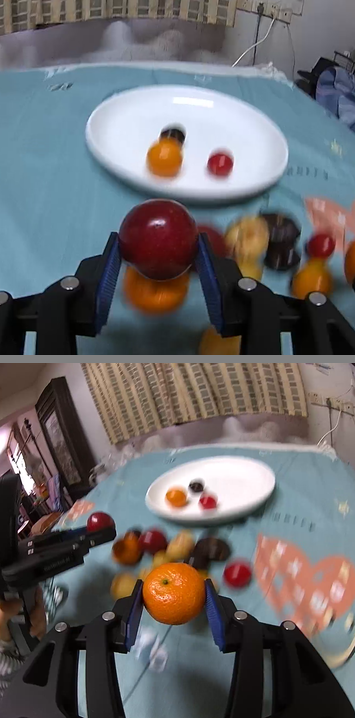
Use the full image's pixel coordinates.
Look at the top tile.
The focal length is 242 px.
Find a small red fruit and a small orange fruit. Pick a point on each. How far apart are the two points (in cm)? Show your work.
Small red fruit: pixel (219, 163), depth ≈ 24.8 cm
Small orange fruit: pixel (163, 158), depth ≈ 23.3 cm
Offset across the image ≈ 6.0 cm
Depth offset = 24.8 - 23.3 = 1.5 cm
Total distance = √(offset across the image² + depth offset²) = √(6.0² + 1.5²) = 6.2 cm
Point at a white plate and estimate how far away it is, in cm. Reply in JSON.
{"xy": [256, 116], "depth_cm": 33.8}
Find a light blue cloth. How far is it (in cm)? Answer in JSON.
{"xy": [8, 162], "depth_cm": 25.6}
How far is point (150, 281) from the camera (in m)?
0.140
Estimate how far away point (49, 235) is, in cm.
19.2
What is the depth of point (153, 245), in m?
0.095
